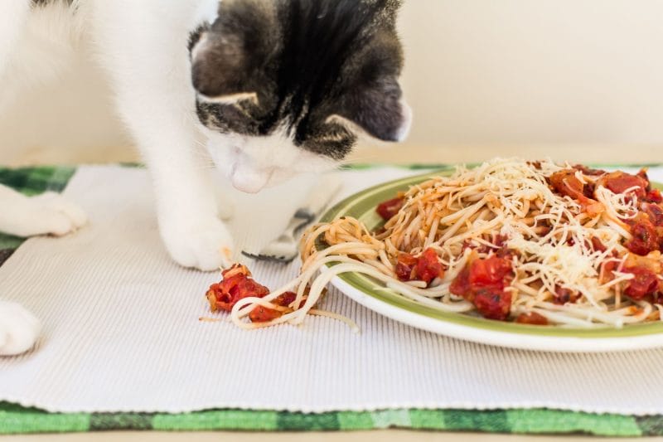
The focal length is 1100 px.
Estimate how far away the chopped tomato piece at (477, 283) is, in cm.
50.5
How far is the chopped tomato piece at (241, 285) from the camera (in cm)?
55.1
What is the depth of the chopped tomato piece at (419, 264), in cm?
54.1
